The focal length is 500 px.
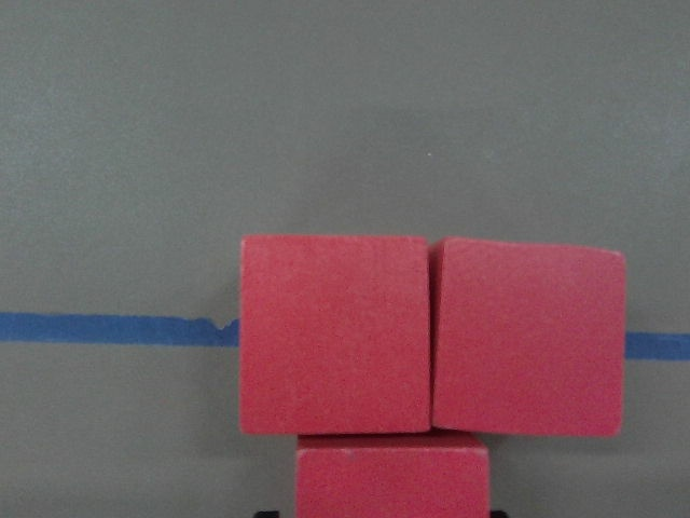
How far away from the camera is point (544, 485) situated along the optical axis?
0.177 meters

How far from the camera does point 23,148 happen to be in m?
0.176

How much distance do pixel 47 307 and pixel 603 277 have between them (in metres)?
0.176

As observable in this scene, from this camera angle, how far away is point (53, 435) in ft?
0.554

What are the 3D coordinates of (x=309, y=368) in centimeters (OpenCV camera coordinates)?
(-0.9, 2.7, 12.8)

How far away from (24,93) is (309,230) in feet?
0.369

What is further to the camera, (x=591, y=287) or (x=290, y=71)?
(x=290, y=71)

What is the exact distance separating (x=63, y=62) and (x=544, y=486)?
0.229 meters

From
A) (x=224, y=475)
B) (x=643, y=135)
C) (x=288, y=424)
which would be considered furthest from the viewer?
(x=643, y=135)

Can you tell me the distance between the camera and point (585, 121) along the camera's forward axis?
0.191m

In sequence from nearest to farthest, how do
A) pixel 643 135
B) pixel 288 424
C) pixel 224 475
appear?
pixel 288 424
pixel 224 475
pixel 643 135

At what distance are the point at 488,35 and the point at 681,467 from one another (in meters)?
0.176

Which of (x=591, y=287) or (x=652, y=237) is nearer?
(x=591, y=287)

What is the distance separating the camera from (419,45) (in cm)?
18.9

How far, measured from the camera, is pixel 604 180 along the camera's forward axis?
7.47 inches

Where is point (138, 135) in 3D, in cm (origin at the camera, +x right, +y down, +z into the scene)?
(-7.4, -4.5, 17.9)

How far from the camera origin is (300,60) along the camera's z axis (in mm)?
185

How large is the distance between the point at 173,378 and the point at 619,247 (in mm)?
169

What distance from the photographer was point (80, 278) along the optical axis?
0.174 metres

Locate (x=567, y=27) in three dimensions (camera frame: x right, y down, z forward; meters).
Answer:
(0.086, -0.091, 0.194)

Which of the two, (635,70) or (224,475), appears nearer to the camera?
(224,475)

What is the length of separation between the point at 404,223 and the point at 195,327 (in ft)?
0.273

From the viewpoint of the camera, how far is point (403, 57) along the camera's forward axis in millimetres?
188
